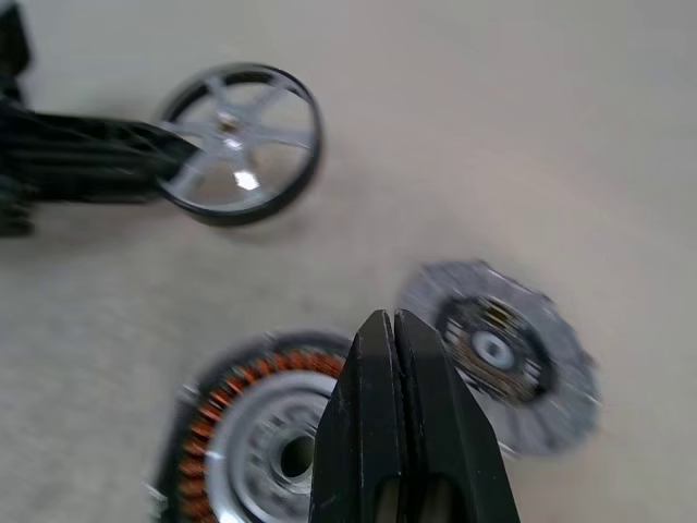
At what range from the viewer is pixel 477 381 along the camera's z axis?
0.166 m

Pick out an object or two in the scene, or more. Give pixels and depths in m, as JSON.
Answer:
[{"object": "lid", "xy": [501, 353], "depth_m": 0.177}]

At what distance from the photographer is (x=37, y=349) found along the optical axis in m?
0.168

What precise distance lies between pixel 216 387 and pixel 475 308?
0.364ft

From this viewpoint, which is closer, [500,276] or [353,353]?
[353,353]

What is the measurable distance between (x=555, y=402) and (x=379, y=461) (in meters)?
0.132

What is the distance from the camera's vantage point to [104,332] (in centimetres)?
17.4

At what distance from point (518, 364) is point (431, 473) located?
0.131 metres

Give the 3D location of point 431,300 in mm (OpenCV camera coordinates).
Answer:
(37, 16, 181)

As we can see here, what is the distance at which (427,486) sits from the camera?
2.38 inches

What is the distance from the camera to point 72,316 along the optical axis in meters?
0.177

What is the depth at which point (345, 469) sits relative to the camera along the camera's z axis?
62 mm

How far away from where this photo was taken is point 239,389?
6.16 inches

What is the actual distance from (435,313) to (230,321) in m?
0.086

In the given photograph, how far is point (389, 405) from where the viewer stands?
6.9 centimetres

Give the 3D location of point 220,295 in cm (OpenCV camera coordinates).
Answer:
(-5.4, 1.5, 18.8)

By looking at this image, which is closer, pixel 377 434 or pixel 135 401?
pixel 377 434

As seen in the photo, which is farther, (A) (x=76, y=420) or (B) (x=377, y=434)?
(A) (x=76, y=420)
